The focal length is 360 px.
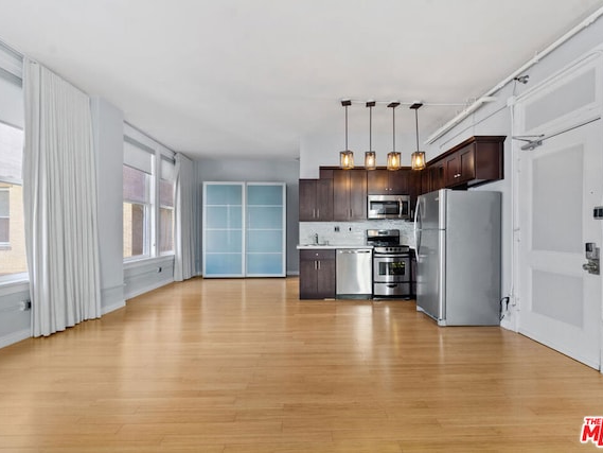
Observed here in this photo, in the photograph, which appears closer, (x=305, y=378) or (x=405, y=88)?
(x=305, y=378)

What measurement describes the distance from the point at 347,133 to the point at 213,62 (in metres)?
3.13

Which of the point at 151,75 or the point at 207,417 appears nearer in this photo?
the point at 207,417

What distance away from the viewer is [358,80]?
421cm

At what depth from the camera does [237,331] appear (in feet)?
13.4

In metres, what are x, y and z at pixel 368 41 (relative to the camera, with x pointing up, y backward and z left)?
(1.70, -3.37, -0.61)

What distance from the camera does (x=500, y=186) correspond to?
4456mm

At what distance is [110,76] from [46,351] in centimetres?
299

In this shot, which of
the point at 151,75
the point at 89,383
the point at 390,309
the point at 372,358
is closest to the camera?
the point at 89,383

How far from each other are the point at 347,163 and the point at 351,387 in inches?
109

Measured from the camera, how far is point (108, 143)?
5.12 meters

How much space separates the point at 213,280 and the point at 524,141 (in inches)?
259

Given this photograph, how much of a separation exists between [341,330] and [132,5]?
3647 millimetres

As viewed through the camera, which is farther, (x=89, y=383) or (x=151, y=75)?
(x=151, y=75)

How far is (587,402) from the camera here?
243cm

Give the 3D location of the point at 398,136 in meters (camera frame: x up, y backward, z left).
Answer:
(1.63, -6.63, -1.76)

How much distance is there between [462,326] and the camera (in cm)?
439

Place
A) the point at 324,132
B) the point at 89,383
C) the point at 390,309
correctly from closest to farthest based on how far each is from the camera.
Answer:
the point at 89,383 < the point at 390,309 < the point at 324,132

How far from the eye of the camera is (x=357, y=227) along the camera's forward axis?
6849 millimetres

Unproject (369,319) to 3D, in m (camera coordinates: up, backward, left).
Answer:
(-1.19, -4.66, -0.86)

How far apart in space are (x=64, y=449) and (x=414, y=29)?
3853 mm

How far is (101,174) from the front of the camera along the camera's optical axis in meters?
4.93

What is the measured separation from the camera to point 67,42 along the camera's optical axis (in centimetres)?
335
